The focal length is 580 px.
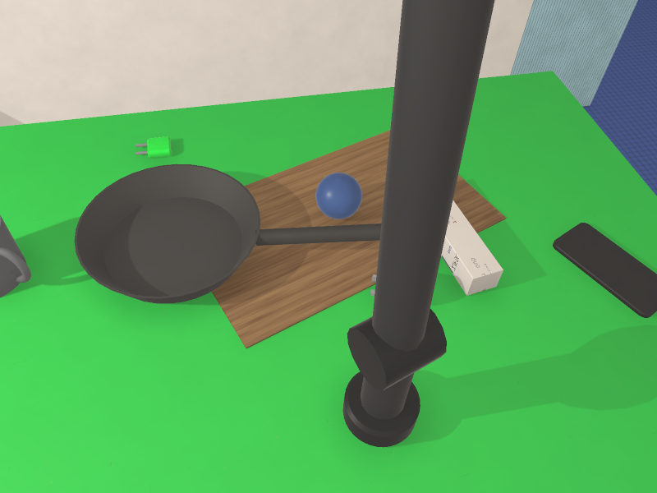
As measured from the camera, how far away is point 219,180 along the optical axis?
84.1cm

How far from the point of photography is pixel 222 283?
76.0 centimetres

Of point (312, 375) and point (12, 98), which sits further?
point (12, 98)

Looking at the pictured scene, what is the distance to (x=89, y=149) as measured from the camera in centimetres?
93.2

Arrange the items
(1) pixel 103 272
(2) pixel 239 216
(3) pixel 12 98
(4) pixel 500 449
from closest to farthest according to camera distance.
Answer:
(4) pixel 500 449 → (1) pixel 103 272 → (2) pixel 239 216 → (3) pixel 12 98

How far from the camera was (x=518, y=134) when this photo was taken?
0.999 metres

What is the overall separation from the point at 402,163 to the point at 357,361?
0.810 feet

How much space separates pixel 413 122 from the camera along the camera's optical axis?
345 mm

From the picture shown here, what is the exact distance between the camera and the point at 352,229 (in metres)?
0.746

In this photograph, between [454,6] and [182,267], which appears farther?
[182,267]

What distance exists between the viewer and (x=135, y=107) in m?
1.163

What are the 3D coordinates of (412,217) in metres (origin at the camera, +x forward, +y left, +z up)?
(0.396, -0.057, 0.020)

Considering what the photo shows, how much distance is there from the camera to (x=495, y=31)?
1218mm

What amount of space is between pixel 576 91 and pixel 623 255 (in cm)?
146.7

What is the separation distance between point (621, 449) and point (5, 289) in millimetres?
760

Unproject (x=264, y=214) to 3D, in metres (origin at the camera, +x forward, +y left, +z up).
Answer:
(0.849, 0.093, 0.046)

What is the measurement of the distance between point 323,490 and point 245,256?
0.966 feet

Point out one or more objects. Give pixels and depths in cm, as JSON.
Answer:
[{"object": "phone", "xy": [610, 268], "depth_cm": 80.1}, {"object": "ball", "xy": [338, 195], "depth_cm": 80.0}, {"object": "plug", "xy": [157, 147], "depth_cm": 91.8}, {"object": "pan", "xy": [181, 232], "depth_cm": 81.5}]
